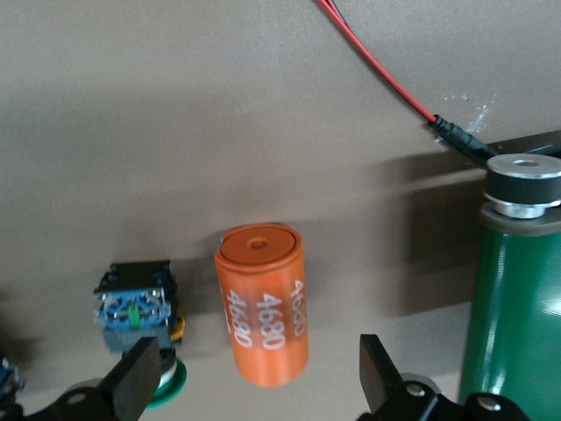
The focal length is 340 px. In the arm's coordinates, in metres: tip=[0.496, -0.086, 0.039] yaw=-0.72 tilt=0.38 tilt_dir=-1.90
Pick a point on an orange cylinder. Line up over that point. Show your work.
Orange cylinder: pixel (259, 256)
Spot straight below the gripper: (260, 334)
Gap right in the image: about 0.002 m
Gap up in the image: about 0.039 m
Image right, in the arm's axes = (cos(yaw), sin(yaw)) = (cos(-0.72), sin(-0.72)) = (0.752, -0.659)
Image up, in the arm's axes = (-sin(yaw), cos(yaw)) = (0.659, 0.752)
Move = gap right * image right + gap up * image up = 0.002 * (0.752, -0.659) + 0.039 * (0.659, 0.752) = (0.027, 0.028) m
Target = tip + move = (0.496, -0.086) + (0.027, 0.028) = (0.523, -0.058) m
Distance to move = sqrt(0.027^2 + 0.028^2) = 0.039 m
Lined up already (within 0.02 m)? 0.039 >= 0.02, so no
